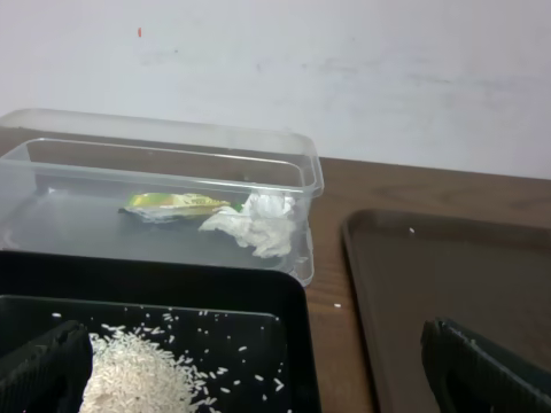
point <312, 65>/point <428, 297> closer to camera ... point <428, 297>
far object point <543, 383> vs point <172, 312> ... point <172, 312>
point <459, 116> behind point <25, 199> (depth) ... 25 cm
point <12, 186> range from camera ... 32 cm
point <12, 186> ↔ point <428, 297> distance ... 40 cm
